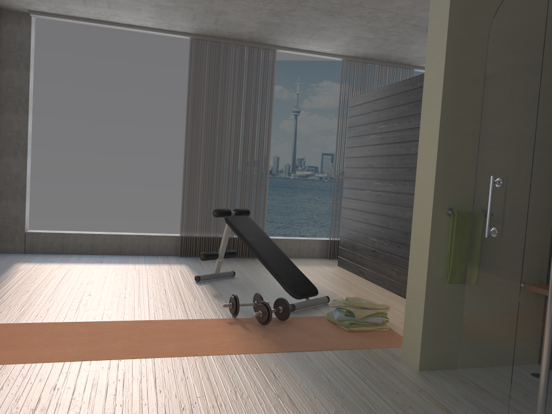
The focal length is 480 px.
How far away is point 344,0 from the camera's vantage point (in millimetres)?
4437

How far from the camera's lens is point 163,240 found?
6.05 metres

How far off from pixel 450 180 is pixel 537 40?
90cm

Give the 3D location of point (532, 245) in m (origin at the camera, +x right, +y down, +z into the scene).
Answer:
(1.12, 0.17, 2.10)

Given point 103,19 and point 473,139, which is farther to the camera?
point 103,19

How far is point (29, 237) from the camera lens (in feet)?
18.4

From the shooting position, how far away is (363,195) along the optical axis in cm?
554

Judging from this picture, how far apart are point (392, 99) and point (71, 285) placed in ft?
11.9

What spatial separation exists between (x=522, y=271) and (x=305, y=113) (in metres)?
34.2

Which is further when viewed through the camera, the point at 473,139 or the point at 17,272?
the point at 17,272

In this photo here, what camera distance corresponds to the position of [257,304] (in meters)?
3.51

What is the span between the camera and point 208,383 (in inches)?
98.2

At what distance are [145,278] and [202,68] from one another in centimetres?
275

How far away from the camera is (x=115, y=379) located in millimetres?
2460

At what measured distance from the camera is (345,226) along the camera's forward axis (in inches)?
236

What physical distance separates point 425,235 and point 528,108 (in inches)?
37.1

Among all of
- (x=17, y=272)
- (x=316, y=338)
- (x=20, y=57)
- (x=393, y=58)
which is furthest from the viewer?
(x=393, y=58)

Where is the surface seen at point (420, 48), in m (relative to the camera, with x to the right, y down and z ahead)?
(1.76, -1.94, 5.85)

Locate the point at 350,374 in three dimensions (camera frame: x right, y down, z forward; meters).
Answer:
(0.42, 0.95, 2.72)

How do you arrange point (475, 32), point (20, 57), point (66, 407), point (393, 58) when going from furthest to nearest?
1. point (393, 58)
2. point (20, 57)
3. point (475, 32)
4. point (66, 407)

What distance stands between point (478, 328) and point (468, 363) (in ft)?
0.69

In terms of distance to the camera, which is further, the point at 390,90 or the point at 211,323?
the point at 390,90

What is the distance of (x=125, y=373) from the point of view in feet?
8.33
